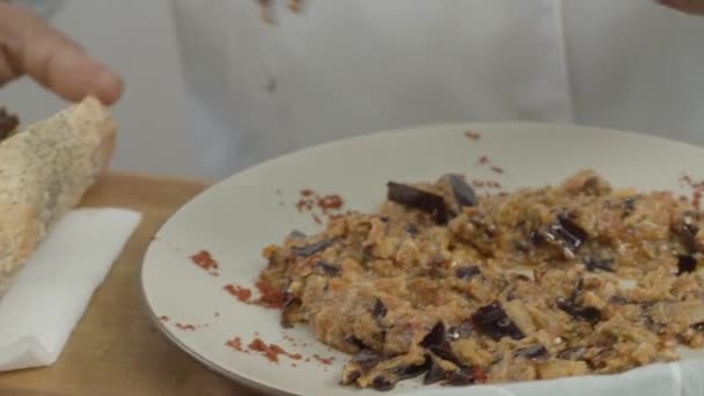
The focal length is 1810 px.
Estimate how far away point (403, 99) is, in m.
0.85
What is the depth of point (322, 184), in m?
0.75
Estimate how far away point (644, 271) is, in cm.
67.5
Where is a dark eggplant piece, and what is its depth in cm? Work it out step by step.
Pixel: (418, 200)
Edge pixels: (387, 185), (447, 214)
Span in pixels = √((447 - 387)² + (214 - 185)²) = 67 px
True span ≈ 2.6 cm
Distance = focal length × true span / span in pixels = 1810 × 2.6 / 67 = 70.2 cm
